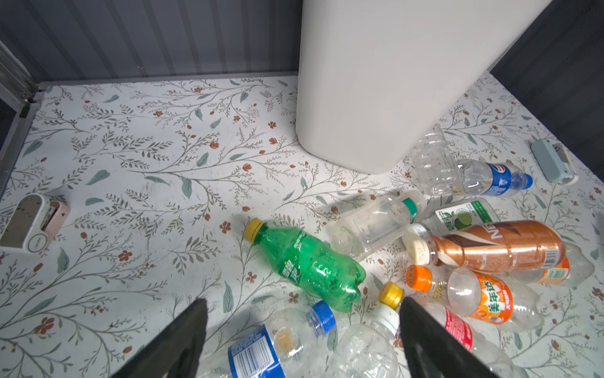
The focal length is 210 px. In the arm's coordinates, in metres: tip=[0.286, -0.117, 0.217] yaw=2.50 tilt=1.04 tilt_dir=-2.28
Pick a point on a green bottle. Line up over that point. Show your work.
Green bottle: at (303, 259)
Spot straight below the gripper: (283, 326)
Error right in the picture ~ 0.021 m
Error up in the picture ~ 0.063 m
Picture right, in the arm's axes = (cos(yaw), sin(yaw)) = (cos(2.50), sin(2.50)) = (-0.801, 0.598)
Picture up, in the arm's axes = (-sin(yaw), cos(yaw)) = (-0.598, -0.801)
Move = error right * picture right + error up * picture up = 0.021 * (-0.801, 0.598) + 0.063 * (-0.598, -0.801) = (-0.054, -0.038) m
Goal = tip + move = (0.286, -0.117) + (-0.054, -0.038) = (0.232, -0.155) m
Length of the move = sqrt((-0.054)**2 + (-0.038)**2) = 0.066 m
Lined up already (within 0.02 m)? 0.066 >= 0.02, so no
